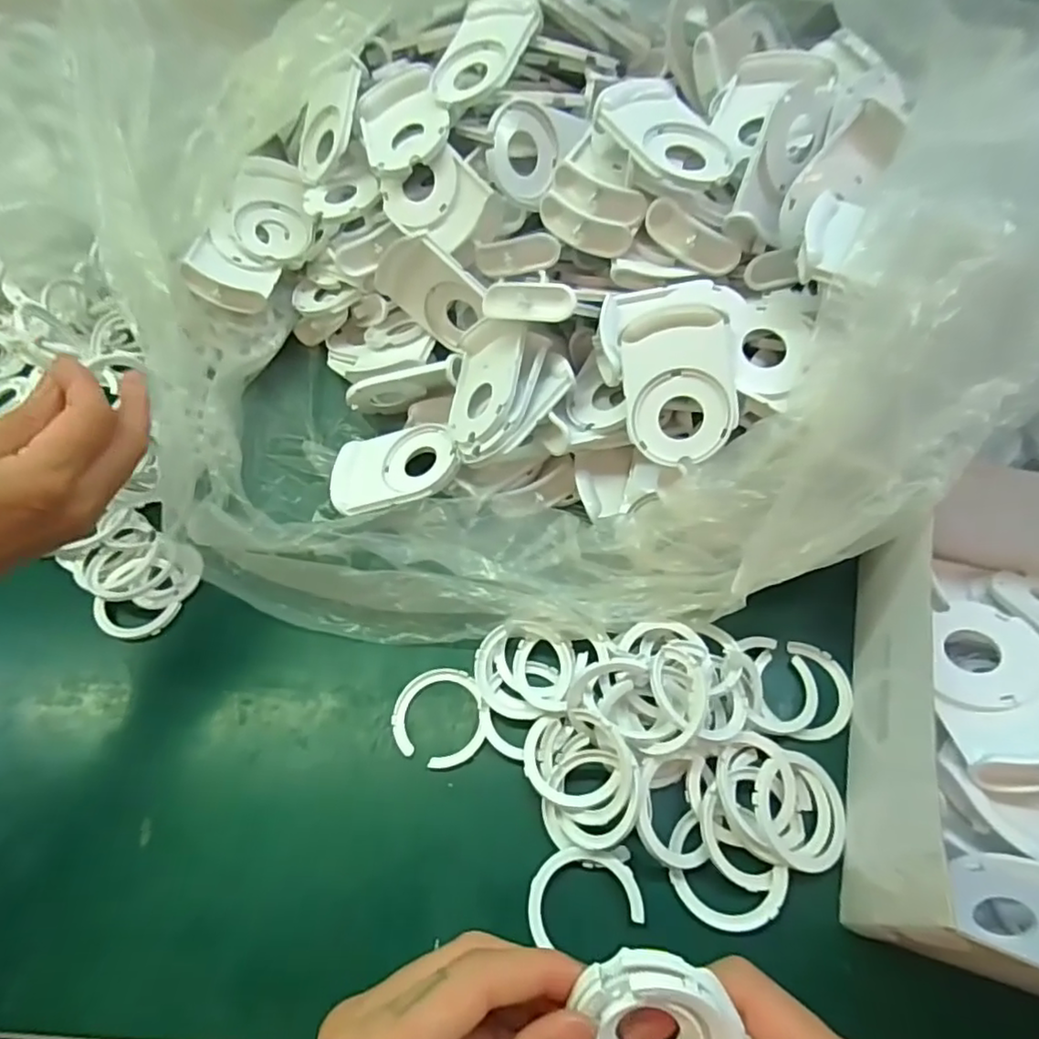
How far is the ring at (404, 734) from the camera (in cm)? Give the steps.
Edges: (440, 668), (440, 769)
Actual size ~ 5.4 cm
Size in pixels = 769 - 668 = 101 px
Focal length ~ 620 px
Depth = focal length * actual size / size in pixels = 620 * 5.4 / 101 = 33.1 cm
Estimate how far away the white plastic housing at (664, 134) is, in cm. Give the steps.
Edges: (613, 84), (713, 183)
Actual size ~ 8.0 cm
Size in pixels = sqrt((713 - 613)**2 + (183 - 84)**2) = 141 px
Depth = focal length * actual size / size in pixels = 620 * 8.0 / 141 = 35.2 cm
